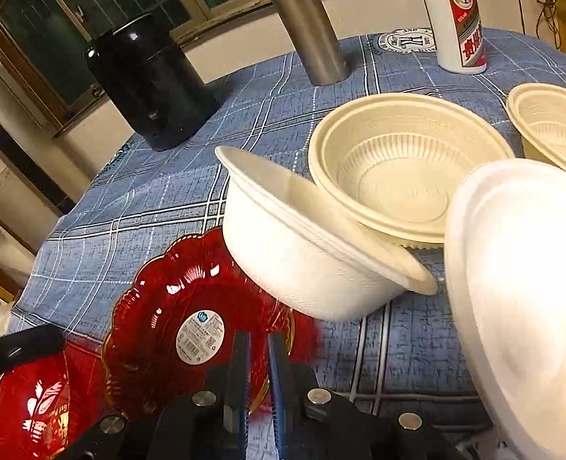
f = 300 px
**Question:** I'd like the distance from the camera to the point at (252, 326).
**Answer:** In this image, the depth of the point at (252, 326) is roughly 192 mm.

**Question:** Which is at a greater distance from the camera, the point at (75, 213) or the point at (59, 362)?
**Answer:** Between the point at (75, 213) and the point at (59, 362), the object deeper in the scene is the point at (75, 213).

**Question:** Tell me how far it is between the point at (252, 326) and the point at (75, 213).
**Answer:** In the real scene, the point at (252, 326) and the point at (75, 213) are separated by 490 mm, point to point.

